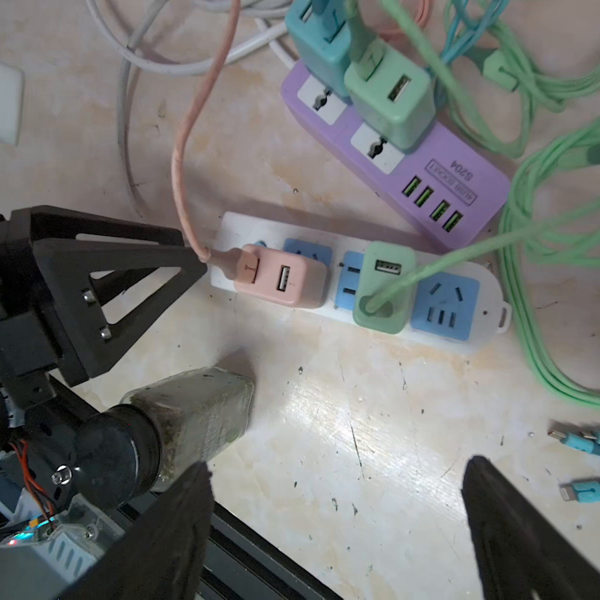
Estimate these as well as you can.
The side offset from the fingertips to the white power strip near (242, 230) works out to 0.062 m left.
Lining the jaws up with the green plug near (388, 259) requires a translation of 0.027 m right and 0.025 m up.
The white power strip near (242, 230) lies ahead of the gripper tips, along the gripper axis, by 0.161 m.
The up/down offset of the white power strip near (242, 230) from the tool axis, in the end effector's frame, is 0.015 m up.
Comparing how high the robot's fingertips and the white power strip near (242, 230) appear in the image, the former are lower.
